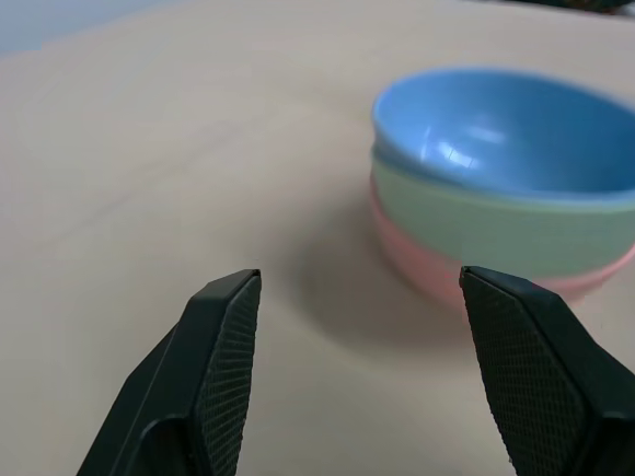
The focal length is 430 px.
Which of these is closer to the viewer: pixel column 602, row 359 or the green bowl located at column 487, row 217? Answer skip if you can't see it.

pixel column 602, row 359

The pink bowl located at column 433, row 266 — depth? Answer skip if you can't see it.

19.4 cm

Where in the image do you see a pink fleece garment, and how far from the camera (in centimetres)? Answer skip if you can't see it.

skip

